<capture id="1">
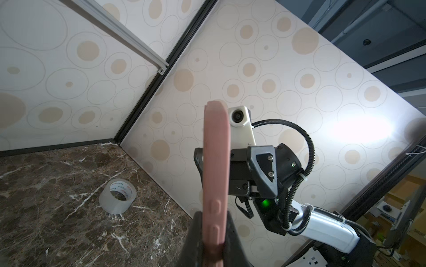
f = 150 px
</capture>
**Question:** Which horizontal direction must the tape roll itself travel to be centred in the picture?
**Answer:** right

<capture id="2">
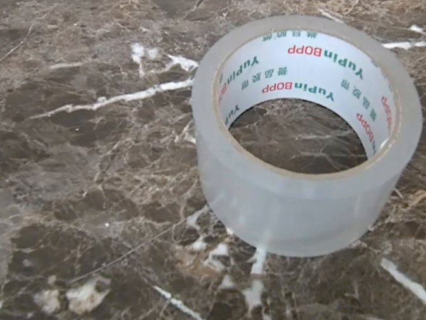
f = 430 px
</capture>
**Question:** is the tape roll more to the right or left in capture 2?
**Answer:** right

